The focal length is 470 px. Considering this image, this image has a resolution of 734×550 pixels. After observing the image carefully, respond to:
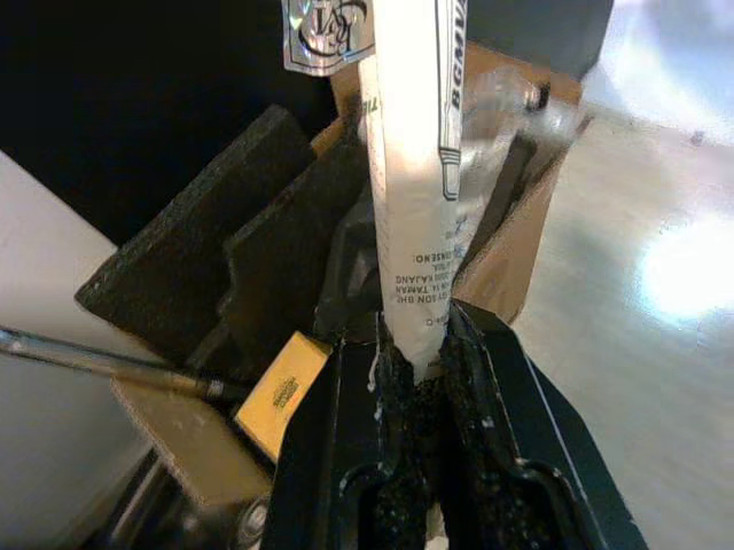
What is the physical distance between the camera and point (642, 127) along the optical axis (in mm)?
853

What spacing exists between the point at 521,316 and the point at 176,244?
0.57 m

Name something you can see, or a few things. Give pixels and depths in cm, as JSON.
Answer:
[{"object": "white tube", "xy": [412, 172], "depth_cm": 6.7}]

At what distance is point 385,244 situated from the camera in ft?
0.24

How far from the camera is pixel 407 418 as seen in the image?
6.8cm

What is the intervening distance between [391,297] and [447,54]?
36 mm

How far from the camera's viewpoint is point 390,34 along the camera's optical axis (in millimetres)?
62

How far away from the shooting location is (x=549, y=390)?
0.220 feet

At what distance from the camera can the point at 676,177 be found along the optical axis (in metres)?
0.81

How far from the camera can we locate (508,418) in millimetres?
62

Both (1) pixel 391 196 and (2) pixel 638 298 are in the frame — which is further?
(2) pixel 638 298

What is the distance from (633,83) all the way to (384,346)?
1.04m

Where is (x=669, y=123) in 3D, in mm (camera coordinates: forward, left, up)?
(846, -542, 276)

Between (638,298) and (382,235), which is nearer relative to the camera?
(382,235)

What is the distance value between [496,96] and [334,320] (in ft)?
0.82

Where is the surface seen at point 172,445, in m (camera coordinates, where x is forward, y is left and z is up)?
(0.381, 0.162, -0.139)

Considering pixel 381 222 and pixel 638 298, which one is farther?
pixel 638 298

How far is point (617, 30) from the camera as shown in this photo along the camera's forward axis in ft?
3.19
